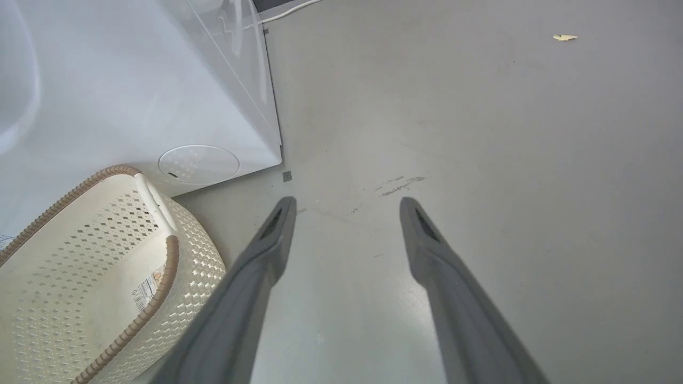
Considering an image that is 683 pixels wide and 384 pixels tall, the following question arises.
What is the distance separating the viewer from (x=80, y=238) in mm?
387

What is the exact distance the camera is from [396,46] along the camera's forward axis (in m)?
0.567

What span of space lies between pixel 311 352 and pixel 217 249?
8.89 inches

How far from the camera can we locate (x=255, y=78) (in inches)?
17.67

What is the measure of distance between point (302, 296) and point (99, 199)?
1.081ft

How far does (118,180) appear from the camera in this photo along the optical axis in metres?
0.365

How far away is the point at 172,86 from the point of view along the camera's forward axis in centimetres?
27.5

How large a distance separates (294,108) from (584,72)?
56.2 cm

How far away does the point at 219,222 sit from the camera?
46.5 cm

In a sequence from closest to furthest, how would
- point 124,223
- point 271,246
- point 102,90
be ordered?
point 271,246 < point 102,90 < point 124,223

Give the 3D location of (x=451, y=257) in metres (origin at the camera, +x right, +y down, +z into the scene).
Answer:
(0.035, 0.021, 0.080)

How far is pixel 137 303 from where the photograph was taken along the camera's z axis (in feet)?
1.371

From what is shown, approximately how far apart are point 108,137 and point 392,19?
60.0 cm

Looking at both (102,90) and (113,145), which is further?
(113,145)

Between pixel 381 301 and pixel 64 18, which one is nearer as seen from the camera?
pixel 64 18

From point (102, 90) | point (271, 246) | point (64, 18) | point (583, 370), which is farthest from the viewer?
point (583, 370)

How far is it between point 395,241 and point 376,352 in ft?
0.510

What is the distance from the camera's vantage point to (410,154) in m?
0.462

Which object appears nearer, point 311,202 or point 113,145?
point 113,145

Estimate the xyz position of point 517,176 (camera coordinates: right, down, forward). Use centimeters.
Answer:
(28.7, -1.9, 41.4)

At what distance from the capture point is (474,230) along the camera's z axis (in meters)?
0.393

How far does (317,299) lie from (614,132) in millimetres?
557

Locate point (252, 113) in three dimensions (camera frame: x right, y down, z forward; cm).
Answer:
(-12.0, -10.5, 36.4)
